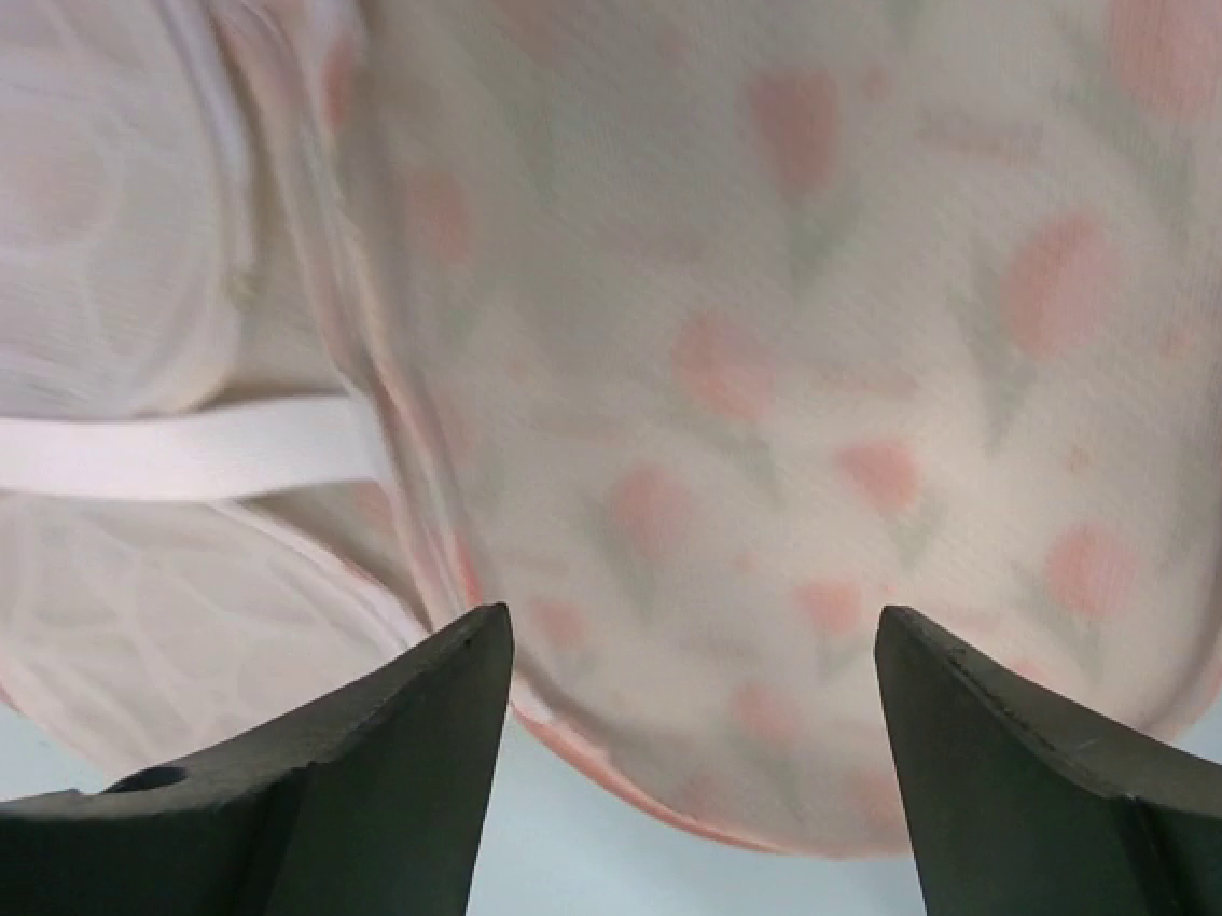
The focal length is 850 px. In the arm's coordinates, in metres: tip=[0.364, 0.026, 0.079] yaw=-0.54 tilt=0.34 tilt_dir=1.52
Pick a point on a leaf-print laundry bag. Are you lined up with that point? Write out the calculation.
Leaf-print laundry bag: pixel (755, 324)
Where the gripper would land: (726, 440)
Gap right in the picture ≈ 0.006 m
Gap up in the picture ≈ 0.028 m
Picture right, in the arm's axes = (cos(yaw), sin(yaw)) = (cos(-0.54), sin(-0.54)) = (0.858, -0.514)
Picture up, in the arm's axes = (-sin(yaw), cos(yaw)) = (0.514, 0.858)
Move = gap right × picture right + gap up × picture up = 0.006 × (0.858, -0.514) + 0.028 × (0.514, 0.858) = (0.020, 0.021) m
Target = tip + move = (0.364, 0.026) + (0.020, 0.021) = (0.384, 0.047) m
Distance to move = √(0.020² + 0.021²) = 0.029 m
Lined up (within 0.02 m)? 0.029 ≥ 0.02, so no
